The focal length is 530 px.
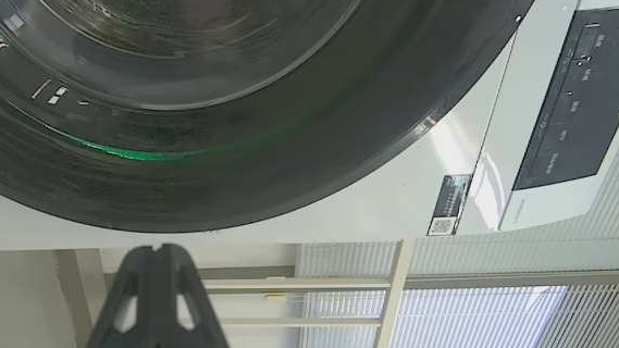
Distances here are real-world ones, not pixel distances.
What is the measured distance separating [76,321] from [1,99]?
4.768ft

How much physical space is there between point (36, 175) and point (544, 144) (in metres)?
0.45

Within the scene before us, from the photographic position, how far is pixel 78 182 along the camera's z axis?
401mm

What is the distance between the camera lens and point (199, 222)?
0.44 metres

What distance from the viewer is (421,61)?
1.351 feet

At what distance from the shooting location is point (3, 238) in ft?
1.53

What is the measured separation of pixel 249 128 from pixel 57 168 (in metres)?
0.16

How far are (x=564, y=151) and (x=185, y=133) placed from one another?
345 mm

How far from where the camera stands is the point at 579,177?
57.5 centimetres

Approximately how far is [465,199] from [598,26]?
0.17 metres

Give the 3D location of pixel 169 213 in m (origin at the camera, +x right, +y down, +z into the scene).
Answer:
(-0.113, 0.032, 0.425)

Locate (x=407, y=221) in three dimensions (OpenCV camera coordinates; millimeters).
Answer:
(89, 46, 541)

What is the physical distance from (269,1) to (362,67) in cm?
9.2

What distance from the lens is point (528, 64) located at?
0.49 meters

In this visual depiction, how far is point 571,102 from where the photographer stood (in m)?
0.53

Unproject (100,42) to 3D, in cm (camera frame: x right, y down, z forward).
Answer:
(-17.0, -11.2, 42.1)

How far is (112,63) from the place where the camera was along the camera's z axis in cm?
42.3

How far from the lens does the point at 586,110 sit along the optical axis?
21.08 inches
